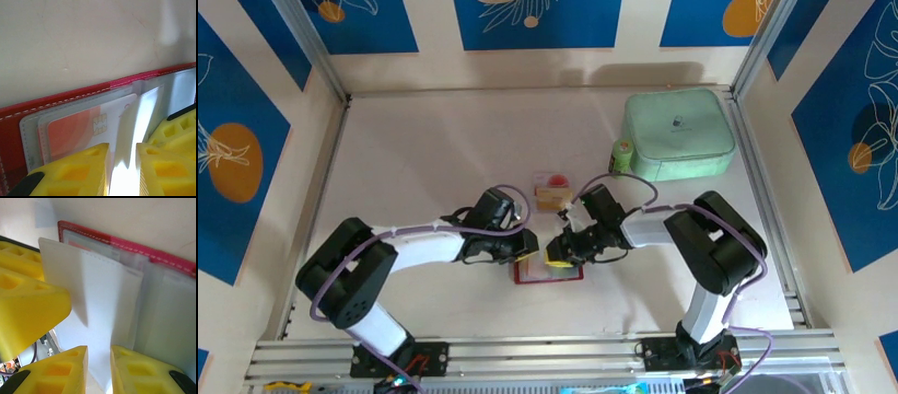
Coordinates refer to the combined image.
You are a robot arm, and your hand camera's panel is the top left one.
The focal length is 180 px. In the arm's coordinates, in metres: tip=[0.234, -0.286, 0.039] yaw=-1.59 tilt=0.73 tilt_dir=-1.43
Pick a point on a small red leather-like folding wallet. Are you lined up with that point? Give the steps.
Small red leather-like folding wallet: pixel (3, 133)
Going straight down, the gripper lands at: (103, 137)
Gap right in the picture ≈ -0.045 m
Gap up in the picture ≈ 0.022 m
Picture right, in the arm's axes = (cos(yaw), sin(yaw)) = (cos(-1.59), sin(-1.59)) = (-0.019, -1.000)
Picture up, in the arm's axes = (-sin(yaw), cos(yaw)) = (1.000, -0.019)
Move = gap right × picture right + gap up × picture up = -0.045 × (-0.019, -1.000) + 0.022 × (1.000, -0.019) = (0.023, 0.045) m
Target = tip + move = (0.234, -0.286) + (0.023, 0.045) = (0.257, -0.241) m
Distance to move = √(0.023² + 0.045²) = 0.051 m
Lined up (within 0.02 m)? 0.051 ≥ 0.02, so no
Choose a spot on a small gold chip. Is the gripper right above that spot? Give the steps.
Small gold chip: pixel (99, 124)
Going straight down, the gripper lands at: (103, 137)
Gap right in the picture ≈ -0.001 m
Gap up in the picture ≈ 0.009 m
Picture right, in the arm's axes = (cos(yaw), sin(yaw)) = (cos(-1.59), sin(-1.59)) = (-0.019, -1.000)
Picture up, in the arm's axes = (-sin(yaw), cos(yaw)) = (1.000, -0.019)
Move = gap right × picture right + gap up × picture up = -0.001 × (-0.019, -1.000) + 0.009 × (1.000, -0.019) = (0.009, 0.001) m
Target = tip + move = (0.234, -0.286) + (0.009, 0.001) = (0.243, -0.285) m
Distance to move = √(0.009² + 0.001²) = 0.009 m
Lined up (within 0.02 m)? 0.009 < 0.02, so yes
